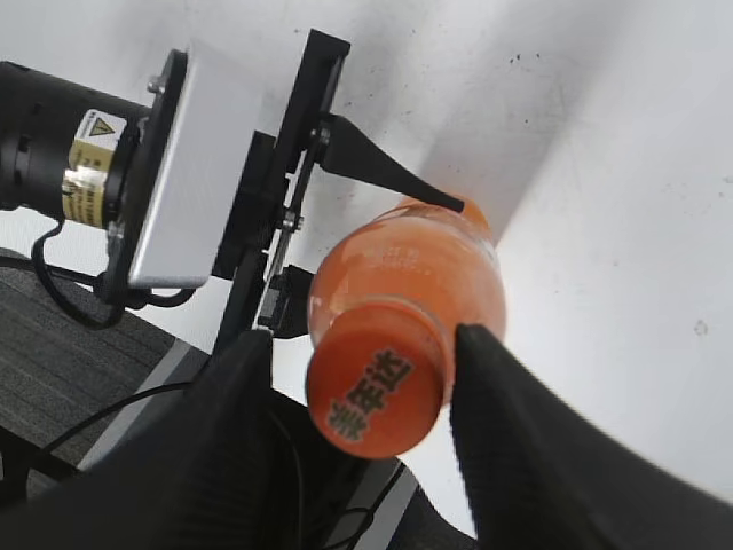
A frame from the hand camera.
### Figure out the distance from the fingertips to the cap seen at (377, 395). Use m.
Around 0.011 meters to the cap seen at (377, 395).

